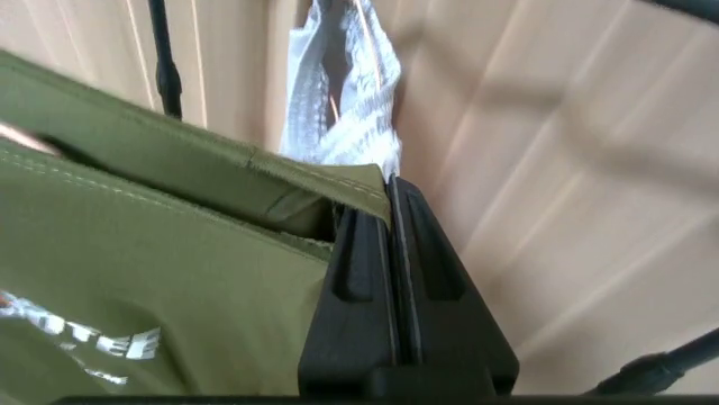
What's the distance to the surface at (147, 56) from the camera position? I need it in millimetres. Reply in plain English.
From the viewpoint of this photo, the surface at (147, 56) is 667 millimetres away.
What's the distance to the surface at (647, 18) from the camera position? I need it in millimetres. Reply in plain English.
From the viewpoint of this photo, the surface at (647, 18) is 372 millimetres away.
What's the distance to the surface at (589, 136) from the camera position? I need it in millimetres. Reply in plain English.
From the viewpoint of this photo, the surface at (589, 136) is 471 millimetres away.
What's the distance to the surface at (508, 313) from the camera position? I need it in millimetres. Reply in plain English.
From the viewpoint of this photo, the surface at (508, 313) is 776 millimetres away.
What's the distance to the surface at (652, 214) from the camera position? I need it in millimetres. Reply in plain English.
From the viewpoint of this photo, the surface at (652, 214) is 507 millimetres away.
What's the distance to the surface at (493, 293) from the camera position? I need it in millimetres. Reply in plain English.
From the viewpoint of this photo, the surface at (493, 293) is 747 millimetres away.
